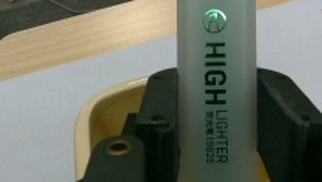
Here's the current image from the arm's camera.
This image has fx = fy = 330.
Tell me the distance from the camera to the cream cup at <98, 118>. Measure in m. Approx. 0.144 metres.
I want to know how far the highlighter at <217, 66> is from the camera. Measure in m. Approx. 0.091 metres.
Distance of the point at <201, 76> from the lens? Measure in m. Approx. 0.092 metres.
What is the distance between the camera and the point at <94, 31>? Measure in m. Approx. 0.370 metres.
